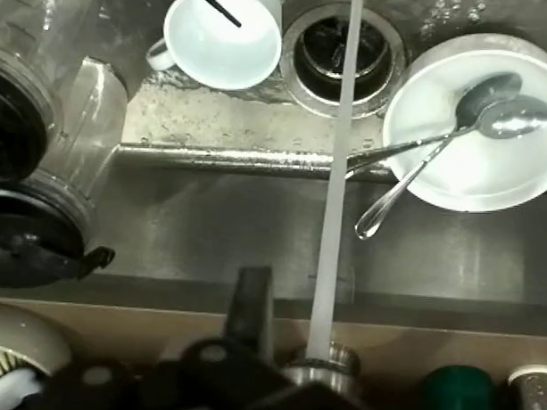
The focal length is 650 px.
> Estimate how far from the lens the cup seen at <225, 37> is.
20.8 inches
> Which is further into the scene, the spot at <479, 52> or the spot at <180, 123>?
the spot at <180, 123>
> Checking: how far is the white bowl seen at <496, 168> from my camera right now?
23.3 inches
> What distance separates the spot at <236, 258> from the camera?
23.9 inches
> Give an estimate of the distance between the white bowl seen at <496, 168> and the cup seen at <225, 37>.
10.7 inches
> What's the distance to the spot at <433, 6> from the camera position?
21.2 inches
